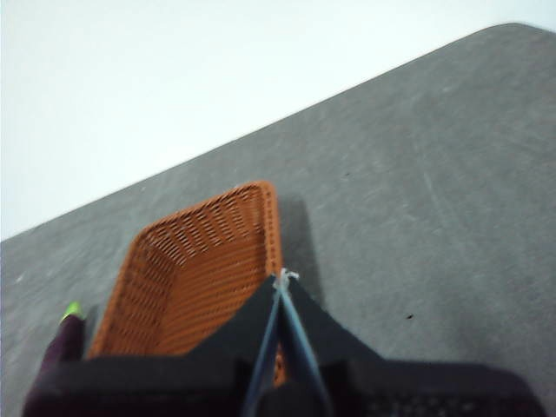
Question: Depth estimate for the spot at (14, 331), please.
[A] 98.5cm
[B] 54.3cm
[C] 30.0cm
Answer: [B]

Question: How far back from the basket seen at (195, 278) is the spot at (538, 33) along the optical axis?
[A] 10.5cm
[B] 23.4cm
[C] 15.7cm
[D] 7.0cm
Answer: [C]

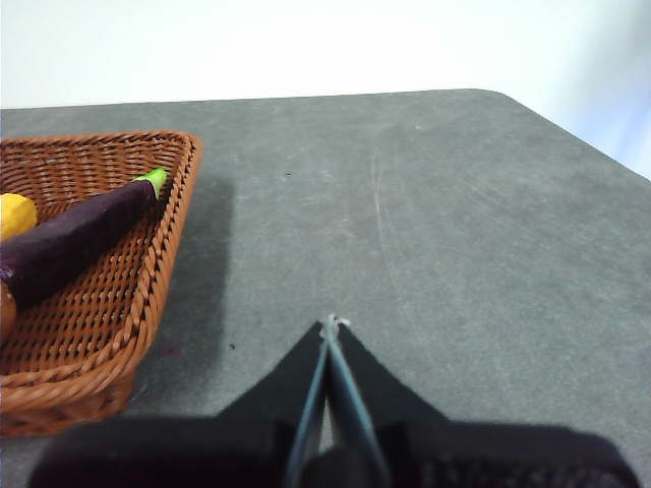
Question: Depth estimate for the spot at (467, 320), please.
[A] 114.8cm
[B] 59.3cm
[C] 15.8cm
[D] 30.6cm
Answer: [D]

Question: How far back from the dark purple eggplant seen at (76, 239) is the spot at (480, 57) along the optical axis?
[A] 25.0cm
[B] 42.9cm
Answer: [B]

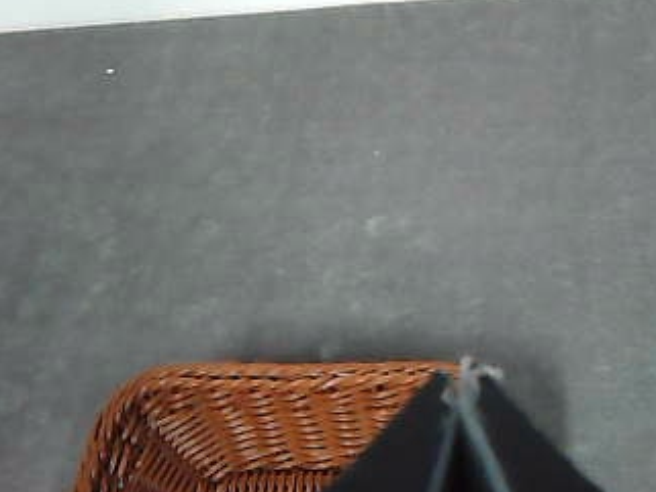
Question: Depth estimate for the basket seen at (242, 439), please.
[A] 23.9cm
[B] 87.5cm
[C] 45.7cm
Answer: [C]

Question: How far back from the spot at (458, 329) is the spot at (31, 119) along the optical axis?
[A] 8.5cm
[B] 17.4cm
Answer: [B]

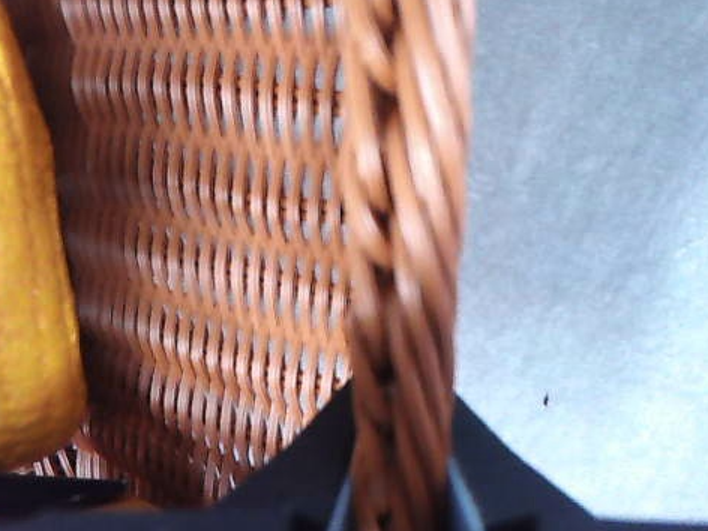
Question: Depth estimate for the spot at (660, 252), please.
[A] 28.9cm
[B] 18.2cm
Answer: [A]

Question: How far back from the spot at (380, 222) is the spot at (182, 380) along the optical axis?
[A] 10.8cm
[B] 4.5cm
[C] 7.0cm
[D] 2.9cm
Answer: [A]

